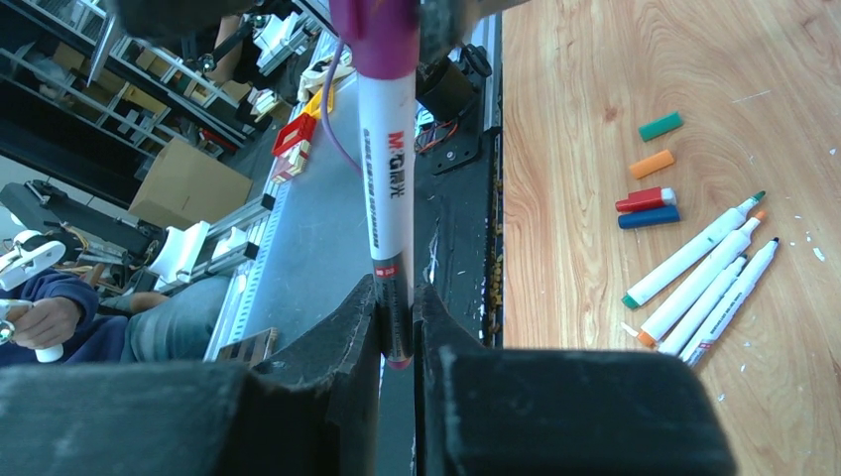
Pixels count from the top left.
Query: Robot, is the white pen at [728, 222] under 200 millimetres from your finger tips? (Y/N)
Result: N
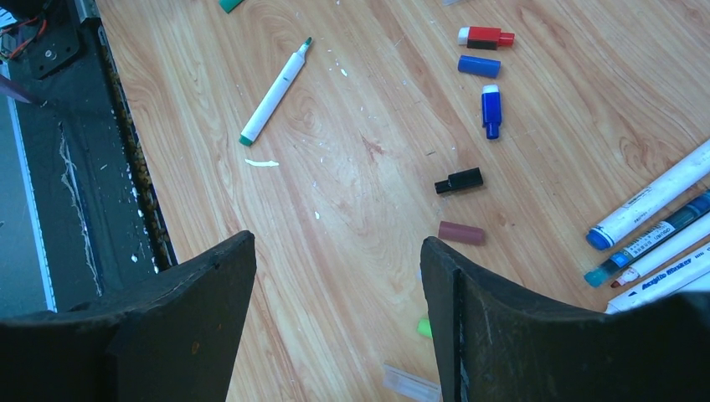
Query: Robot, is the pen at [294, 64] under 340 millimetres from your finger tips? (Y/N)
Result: Y
